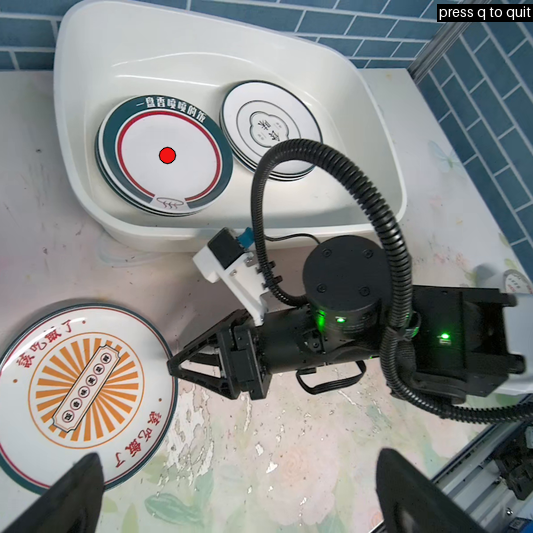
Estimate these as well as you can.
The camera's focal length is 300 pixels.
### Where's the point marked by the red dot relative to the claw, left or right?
left

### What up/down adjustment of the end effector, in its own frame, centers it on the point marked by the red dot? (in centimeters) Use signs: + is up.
+6.0

